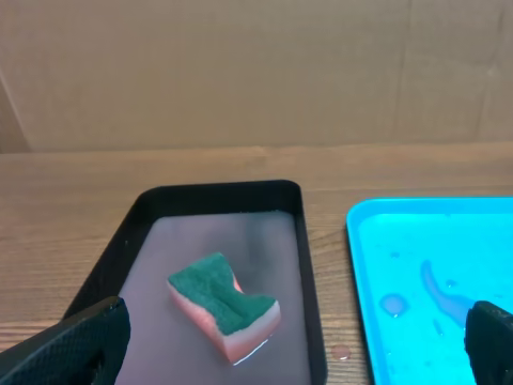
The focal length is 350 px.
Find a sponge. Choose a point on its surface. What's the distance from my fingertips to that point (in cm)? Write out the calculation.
Where the fingertips would meet: at (295, 316), depth ≈ 9.5 cm
Sponge: at (236, 317), depth ≈ 26.1 cm
Forward = object depth - fingertip depth = 26.1 - 9.5 = 16.6 cm
Right of the fingertips ≈ -4.6 cm
Down from the fingertips ≈ 6.0 cm
Straight-line distance = √(forward² + right² + down²) = √(16.6² + (-4.6)² + 6.0²) = 18.2 cm
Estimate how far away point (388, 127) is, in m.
0.601
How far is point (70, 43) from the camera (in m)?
0.529
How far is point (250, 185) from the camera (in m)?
0.413
